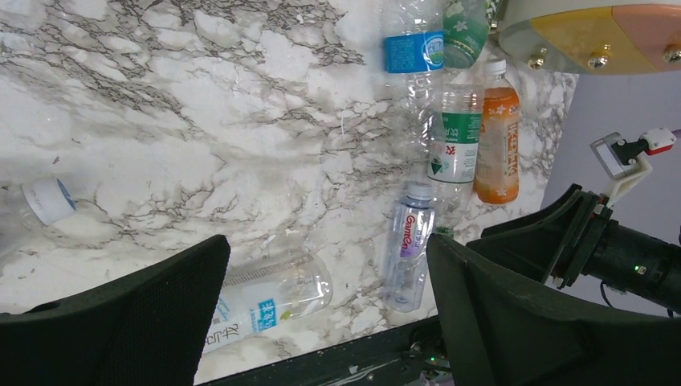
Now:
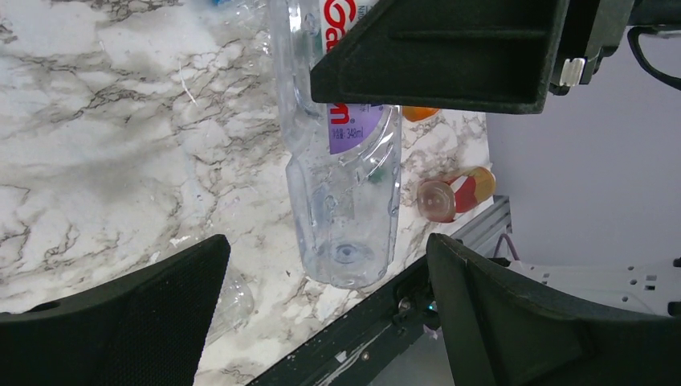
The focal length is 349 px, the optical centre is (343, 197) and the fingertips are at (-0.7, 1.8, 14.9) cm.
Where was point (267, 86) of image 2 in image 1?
[392, 139]
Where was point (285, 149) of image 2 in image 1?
[384, 190]
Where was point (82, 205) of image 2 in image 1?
[248, 184]
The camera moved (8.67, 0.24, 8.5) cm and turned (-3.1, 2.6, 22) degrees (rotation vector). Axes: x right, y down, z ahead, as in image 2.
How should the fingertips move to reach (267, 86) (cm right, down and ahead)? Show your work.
Match in image 1: (392, 139)
Lens distortion: small
With the camera's turn undone = (392, 139) rotated by (3.1, -2.6, -22) degrees = (348, 109)
Shift in x = 348 - 267 = 81 px
Pixels from centre = 348 - 343 = 5 px
Depth = (focal length × move right - pixels from centre × move ahead) / shift = (349 × 8.67 - 5 × 8.5) / 81 = (3025.83 - 42.5) / 81 = 2983.33 / 81 = 36.8 cm
Right of the camera ≈ -8.2 cm
Down from the camera ≈ -11.8 cm
Offset = (right, down, depth) - fingertips = (-8.2, -11.8, 36.8) - (-0.7, 1.8, 14.9) = (-7.5, -13.6, 21.9) cm
If I closed now, would that point be between the fingertips? no
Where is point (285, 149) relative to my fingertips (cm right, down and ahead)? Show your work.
Match in image 1: (384, 190)
Lens distortion: small
With the camera's turn undone = (384, 190) rotated by (3.1, -2.6, -22) degrees = (359, 160)
Shift in x = 359 - 285 = 74 px
Pixels from centre = 359 - 343 = 16 px
Depth = (focal length × move right - pixels from centre × move ahead) / shift = (349 × 8.67 - 16 × 8.5) / 74 = (3025.83 - 136) / 74 = 2889.83 / 74 = 39.1 cm
Right of the camera = (x - centre x) × depth / focal length = (285 - 343) × 39.1 / 349 = -6.5 cm
Down from the camera = (y - centre y) × depth / focal length = (149 - 197) × 39.1 / 349 = -5.4 cm
Offset = (right, down, depth) - fingertips = (-6.5, -5.4, 39.1) - (-0.7, 1.8, 14.9) = (-5.8, -7.2, 24.2) cm
If I closed now, would that point be between the fingertips? no
